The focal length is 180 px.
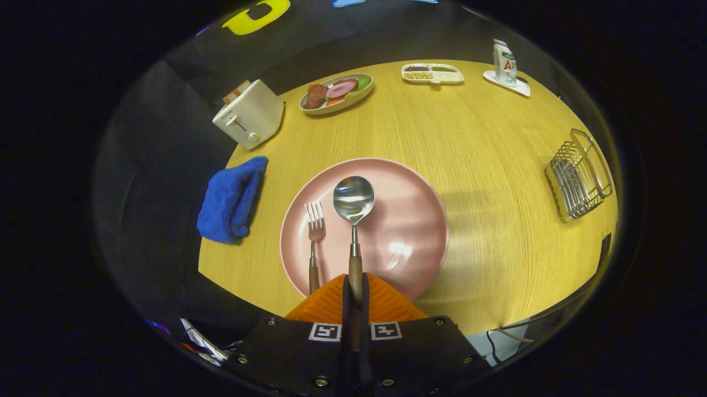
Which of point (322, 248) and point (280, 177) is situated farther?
point (280, 177)

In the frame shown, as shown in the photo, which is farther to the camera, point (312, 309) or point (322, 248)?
point (322, 248)

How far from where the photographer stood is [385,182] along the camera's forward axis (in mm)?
223

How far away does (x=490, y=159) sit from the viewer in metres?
0.20

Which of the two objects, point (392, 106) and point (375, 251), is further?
point (392, 106)

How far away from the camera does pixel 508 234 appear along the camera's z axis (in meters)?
0.16

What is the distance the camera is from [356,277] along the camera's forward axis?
0.425 feet

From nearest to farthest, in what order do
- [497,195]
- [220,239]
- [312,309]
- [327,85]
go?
[312,309]
[497,195]
[220,239]
[327,85]

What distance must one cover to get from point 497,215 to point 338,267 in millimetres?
216

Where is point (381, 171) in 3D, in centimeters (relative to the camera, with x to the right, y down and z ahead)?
(3.0, -4.5, 22.6)

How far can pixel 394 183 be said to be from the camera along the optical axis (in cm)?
21.9

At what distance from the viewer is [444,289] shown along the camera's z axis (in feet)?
0.54

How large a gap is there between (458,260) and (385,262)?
8.8 centimetres

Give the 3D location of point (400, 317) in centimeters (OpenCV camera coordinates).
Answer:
(2.4, 7.6, 7.8)

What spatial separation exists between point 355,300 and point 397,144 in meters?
0.25

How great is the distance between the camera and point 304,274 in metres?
0.20

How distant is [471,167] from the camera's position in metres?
0.21

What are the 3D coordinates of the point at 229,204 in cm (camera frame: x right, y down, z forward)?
(-21.8, 0.6, 24.3)

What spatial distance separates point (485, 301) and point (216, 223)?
1.399 ft

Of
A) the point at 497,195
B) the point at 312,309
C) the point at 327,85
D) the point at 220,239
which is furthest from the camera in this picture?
the point at 327,85

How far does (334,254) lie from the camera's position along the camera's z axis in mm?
210

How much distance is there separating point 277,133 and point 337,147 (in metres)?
0.18

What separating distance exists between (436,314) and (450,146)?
10.36 inches
